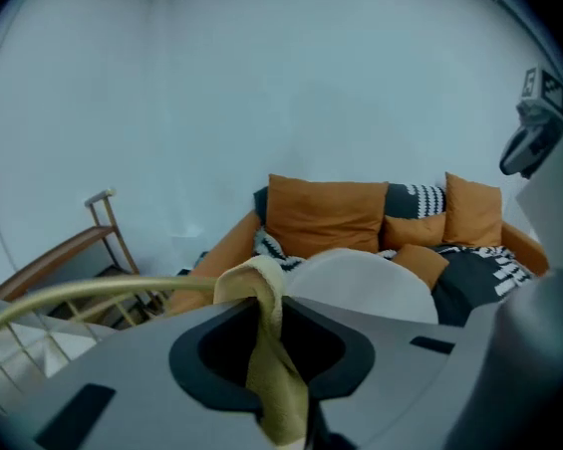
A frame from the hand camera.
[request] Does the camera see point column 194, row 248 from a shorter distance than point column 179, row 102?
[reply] no
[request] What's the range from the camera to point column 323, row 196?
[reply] about 603 millimetres
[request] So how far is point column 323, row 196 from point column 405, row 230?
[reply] about 409 millimetres
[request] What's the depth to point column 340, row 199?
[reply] about 592 millimetres
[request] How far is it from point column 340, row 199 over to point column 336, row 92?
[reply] about 543 millimetres
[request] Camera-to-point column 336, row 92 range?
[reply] about 570 millimetres
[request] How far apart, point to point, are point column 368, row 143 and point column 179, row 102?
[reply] about 1095 millimetres
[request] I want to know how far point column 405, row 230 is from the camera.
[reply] about 582 millimetres
